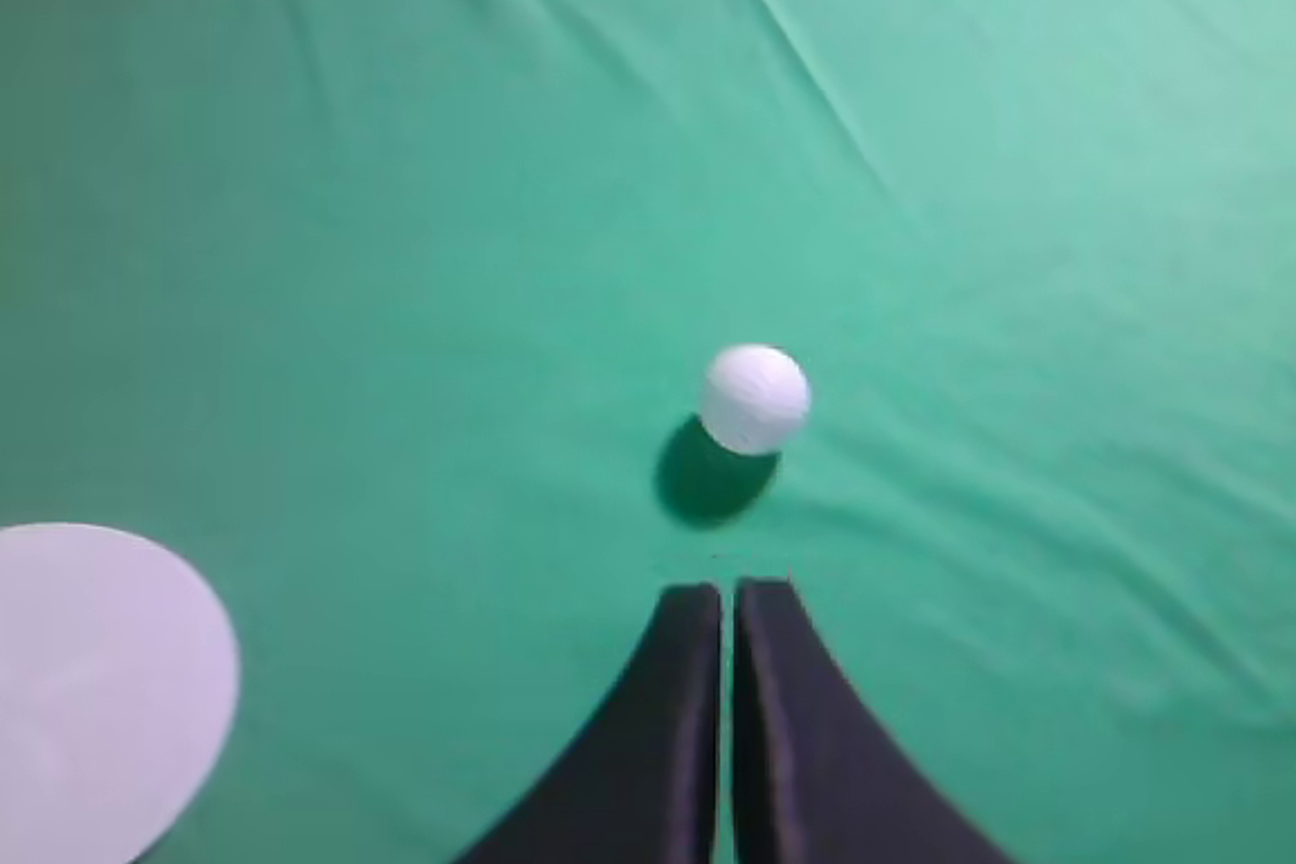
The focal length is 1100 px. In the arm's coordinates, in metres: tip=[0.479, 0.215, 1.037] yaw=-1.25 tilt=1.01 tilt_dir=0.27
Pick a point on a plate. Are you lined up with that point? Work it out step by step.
Plate: pixel (86, 709)
Going straight down, the gripper lands: below the image
Offset right in the image: about -0.172 m
Offset up in the image: about 0.071 m
Image right, in the arm's axes = (cos(yaw), sin(yaw)) = (cos(-1.25), sin(-1.25)) = (0.315, -0.949)
Image up, in the arm's axes = (-sin(yaw), cos(yaw)) = (0.949, 0.315)
Move = offset right * image right + offset up * image up = -0.172 * (0.315, -0.949) + 0.071 * (0.949, 0.315) = (0.013, 0.186) m
New position = tip + move = (0.479, 0.215) + (0.013, 0.186) = (0.492, 0.401) m
Length of the move = sqrt(0.013^2 + 0.186^2) = 0.186 m
Lined up (within 0.02 m)? 0.186 >= 0.02, so no
